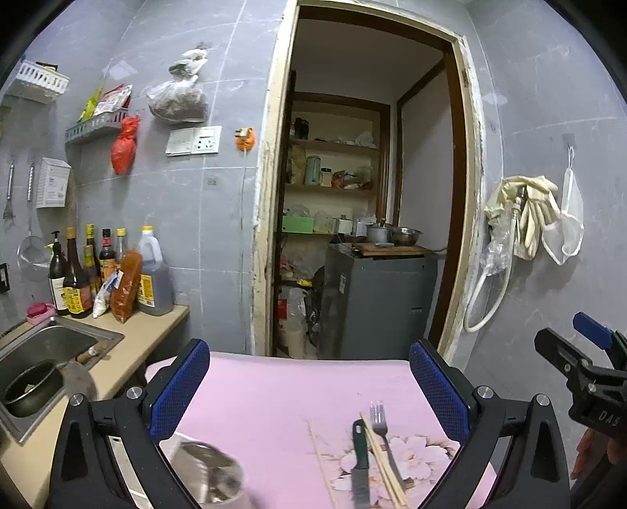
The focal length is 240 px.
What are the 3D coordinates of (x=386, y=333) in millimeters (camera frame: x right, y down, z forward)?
(400, 312, 1188)

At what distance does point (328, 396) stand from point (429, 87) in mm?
1726

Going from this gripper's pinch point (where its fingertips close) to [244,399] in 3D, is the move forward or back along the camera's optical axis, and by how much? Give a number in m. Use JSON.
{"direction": "forward", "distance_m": 0.213}

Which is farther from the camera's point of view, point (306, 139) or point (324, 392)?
point (306, 139)

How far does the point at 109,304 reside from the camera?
21.08 inches

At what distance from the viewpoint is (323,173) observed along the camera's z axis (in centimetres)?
188.1

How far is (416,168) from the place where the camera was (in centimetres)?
140.1

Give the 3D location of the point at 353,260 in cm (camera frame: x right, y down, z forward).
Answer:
(19.6, -5.6, 106.5)

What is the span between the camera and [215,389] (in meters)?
0.342

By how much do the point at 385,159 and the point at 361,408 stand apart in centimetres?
189.4

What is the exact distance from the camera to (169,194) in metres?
0.605

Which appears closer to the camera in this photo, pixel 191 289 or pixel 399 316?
pixel 191 289

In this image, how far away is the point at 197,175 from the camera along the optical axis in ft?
1.968

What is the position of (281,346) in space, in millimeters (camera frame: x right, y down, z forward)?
(-207, 547, 1741)

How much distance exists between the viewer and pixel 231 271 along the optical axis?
67.9 centimetres

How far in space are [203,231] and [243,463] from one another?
594 mm

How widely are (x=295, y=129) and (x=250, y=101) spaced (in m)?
1.362

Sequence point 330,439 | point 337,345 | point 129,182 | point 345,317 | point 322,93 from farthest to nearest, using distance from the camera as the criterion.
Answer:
point 322,93 → point 337,345 → point 345,317 → point 129,182 → point 330,439

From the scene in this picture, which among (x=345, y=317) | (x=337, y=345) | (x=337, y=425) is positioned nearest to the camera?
(x=337, y=425)

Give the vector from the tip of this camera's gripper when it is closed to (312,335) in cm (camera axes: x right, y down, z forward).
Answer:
(2.4, 42.6, 161.7)

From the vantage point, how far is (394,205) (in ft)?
5.767

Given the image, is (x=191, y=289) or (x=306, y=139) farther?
(x=306, y=139)

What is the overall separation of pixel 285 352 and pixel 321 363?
4.521ft

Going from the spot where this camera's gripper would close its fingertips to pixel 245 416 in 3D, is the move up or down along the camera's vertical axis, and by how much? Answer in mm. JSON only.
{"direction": "down", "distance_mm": 186}

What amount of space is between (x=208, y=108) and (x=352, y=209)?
161.6 centimetres

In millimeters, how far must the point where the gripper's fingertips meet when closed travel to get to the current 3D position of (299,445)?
260

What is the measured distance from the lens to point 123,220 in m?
0.606
